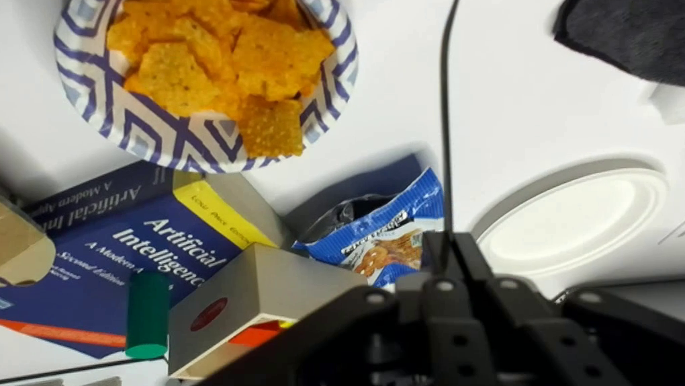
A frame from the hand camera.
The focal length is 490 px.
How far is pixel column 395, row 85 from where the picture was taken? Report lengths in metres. 0.341 m
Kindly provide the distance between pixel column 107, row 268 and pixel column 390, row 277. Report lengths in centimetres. 26.9 cm
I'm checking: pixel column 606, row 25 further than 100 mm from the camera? Yes
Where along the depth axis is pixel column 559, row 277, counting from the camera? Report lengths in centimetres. 70.1 cm
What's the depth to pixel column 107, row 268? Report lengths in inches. 14.9 in
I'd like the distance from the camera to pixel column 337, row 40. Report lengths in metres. 0.258 m
